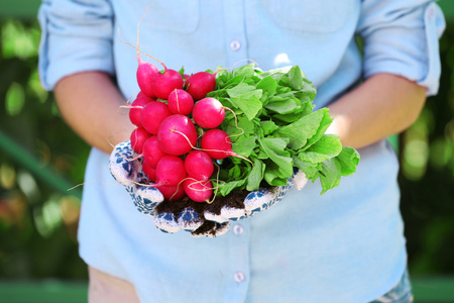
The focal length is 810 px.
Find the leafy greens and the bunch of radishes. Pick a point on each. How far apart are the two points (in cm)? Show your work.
Leafy greens: at (277, 130), depth: about 85.1 cm
Bunch of radishes: at (178, 131), depth: about 82.4 cm
Difference across the image: about 10.3 cm
Depth difference = 85.1 - 82.4 = 2.7 cm
Straight-line distance = sqrt(difference across the image^2 + depth difference^2) = sqrt(10.3^2 + 2.7^2) = 10.6 cm
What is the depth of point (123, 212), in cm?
98.4
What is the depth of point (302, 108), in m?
0.847
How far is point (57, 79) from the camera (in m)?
1.037
